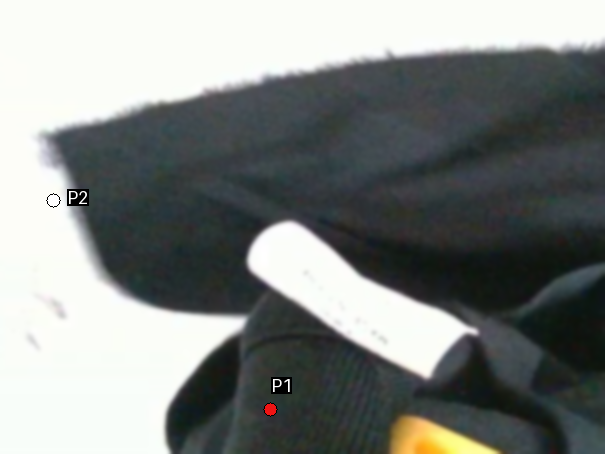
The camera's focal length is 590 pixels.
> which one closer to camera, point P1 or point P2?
point P1
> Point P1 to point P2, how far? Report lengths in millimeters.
about 299 mm
